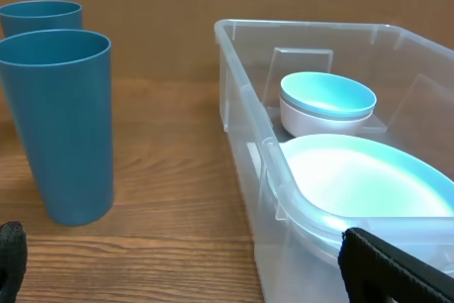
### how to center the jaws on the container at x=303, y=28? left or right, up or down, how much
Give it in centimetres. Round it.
16 cm right and 0 cm up

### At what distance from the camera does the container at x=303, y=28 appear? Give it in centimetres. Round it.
Roughly 43 cm

